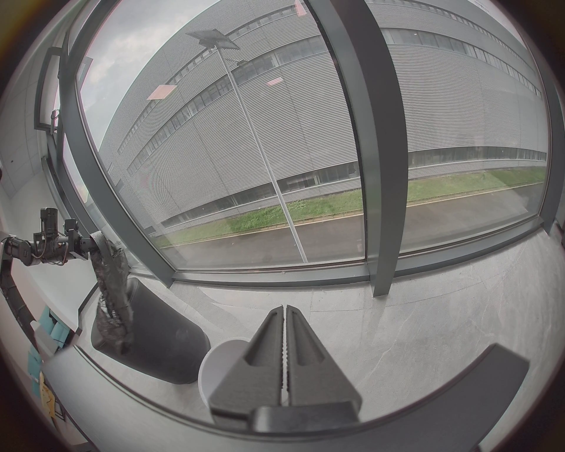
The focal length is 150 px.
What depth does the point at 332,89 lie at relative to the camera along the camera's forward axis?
1.015ft

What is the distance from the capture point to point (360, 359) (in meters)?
0.362

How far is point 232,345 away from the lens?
361 millimetres
